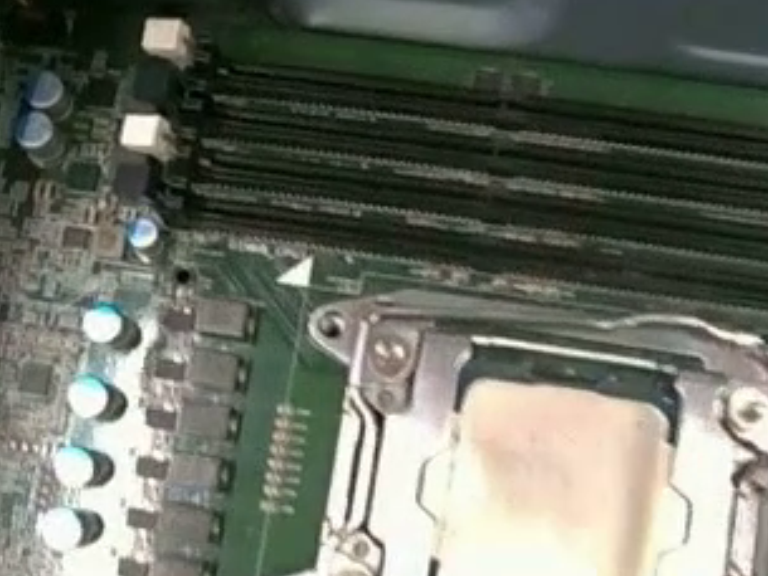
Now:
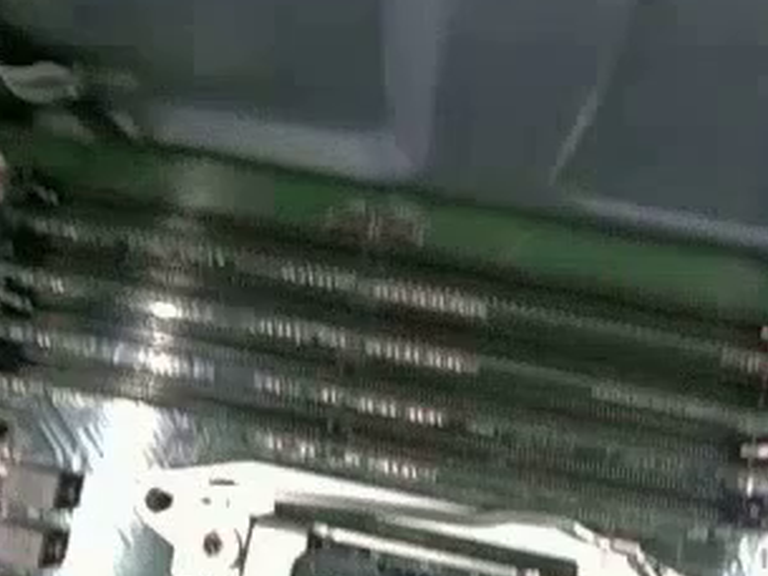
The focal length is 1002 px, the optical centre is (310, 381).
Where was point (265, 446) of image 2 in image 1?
[423, 274]
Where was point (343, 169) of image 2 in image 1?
[476, 36]
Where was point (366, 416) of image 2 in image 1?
[510, 243]
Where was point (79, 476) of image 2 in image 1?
[258, 310]
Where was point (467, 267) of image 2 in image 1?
[591, 115]
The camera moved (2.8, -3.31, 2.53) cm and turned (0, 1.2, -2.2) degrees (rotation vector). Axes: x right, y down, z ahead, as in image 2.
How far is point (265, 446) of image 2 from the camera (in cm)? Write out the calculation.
Match in image 1: (423, 274)
Lens distortion: small
Corrected for the turn = (423, 274) rotated by (0, -1.2, 2.2) degrees = (406, 278)
Parallax in y = 278 - 446 = -168 px
Pixels from centre = 278 - 381 = -103 px
Depth = (focal length · move down - pixels from centre · move ahead) / parallax = (1002 · (-3.31) - (-103) · 2.53) / (-168) = (-3316.62 - (-260.59)) / (-168) = -3056.03 / (-168) = 18.2 cm
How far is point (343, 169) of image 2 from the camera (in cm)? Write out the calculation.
Match in image 1: (476, 36)
Lens distortion: small
Corrected for the turn = (476, 36) rotated by (0, -1.2, 2.2) degrees = (468, 43)
Parallax in y = 43 - 169 = -126 px
Pixels from centre = 43 - 381 = -338 px
Depth = (focal length · move down - pixels from centre · move ahead) / parallax = (1002 · (-3.31) - (-338) · 2.53) / (-126) = (-3316.62 - (-855.14)) / (-126) = -2461.48 / (-126) = 19.5 cm
